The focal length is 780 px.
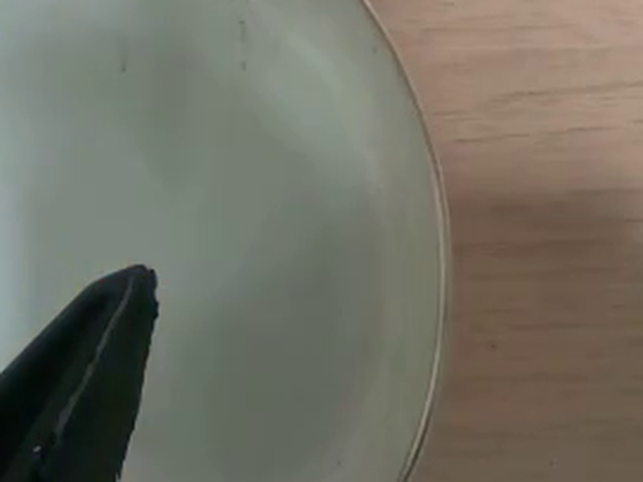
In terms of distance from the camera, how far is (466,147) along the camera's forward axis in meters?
0.147

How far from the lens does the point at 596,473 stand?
0.467ft

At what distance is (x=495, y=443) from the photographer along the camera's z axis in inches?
5.78

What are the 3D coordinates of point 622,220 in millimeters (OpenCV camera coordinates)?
(57, -4, 143)

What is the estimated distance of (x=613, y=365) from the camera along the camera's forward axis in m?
0.142

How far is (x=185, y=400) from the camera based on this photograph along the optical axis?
0.533 ft

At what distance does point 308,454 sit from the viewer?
0.153 m

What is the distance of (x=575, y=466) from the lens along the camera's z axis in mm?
143

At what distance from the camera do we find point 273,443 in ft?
0.515

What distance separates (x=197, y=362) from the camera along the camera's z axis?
0.529 ft
